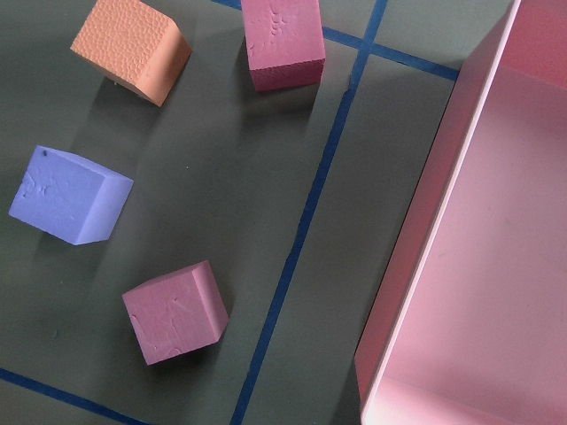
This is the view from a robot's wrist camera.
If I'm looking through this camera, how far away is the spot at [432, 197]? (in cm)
30.1 cm
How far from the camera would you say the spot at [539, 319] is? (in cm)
36.9 cm
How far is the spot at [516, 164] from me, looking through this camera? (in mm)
369 mm
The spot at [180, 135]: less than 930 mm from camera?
yes
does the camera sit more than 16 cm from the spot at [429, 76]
yes
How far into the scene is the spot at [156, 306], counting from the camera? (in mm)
321 mm
